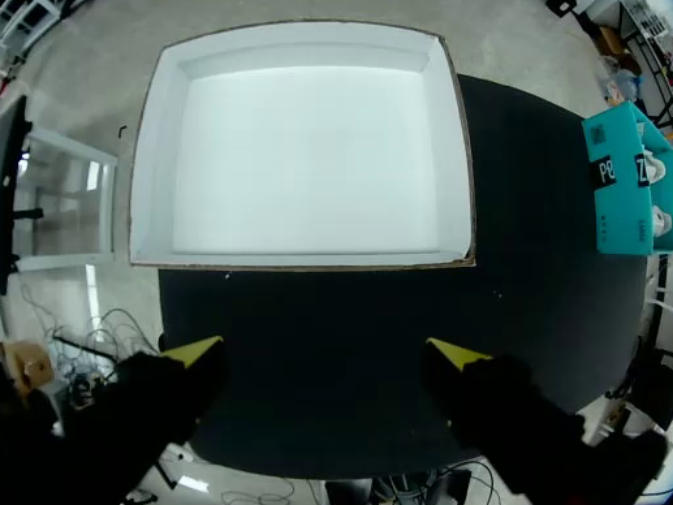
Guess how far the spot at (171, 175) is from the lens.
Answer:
12.8 inches
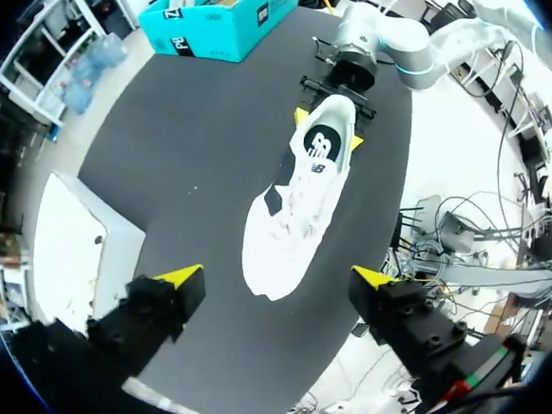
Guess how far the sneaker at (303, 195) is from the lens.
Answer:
9.2 inches
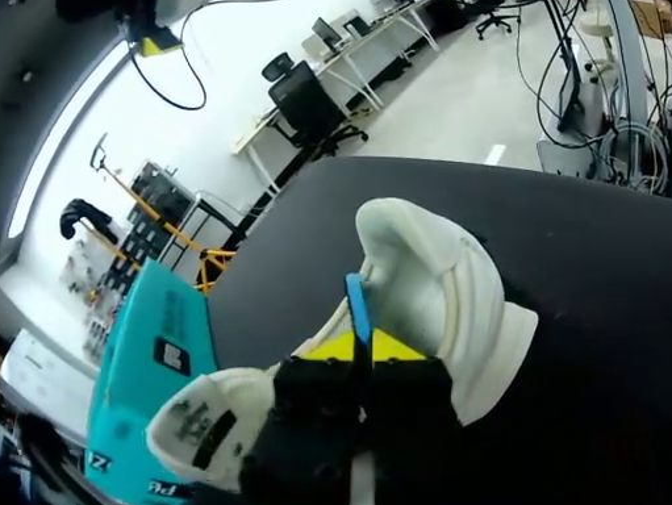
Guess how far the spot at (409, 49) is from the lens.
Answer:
128.3 inches
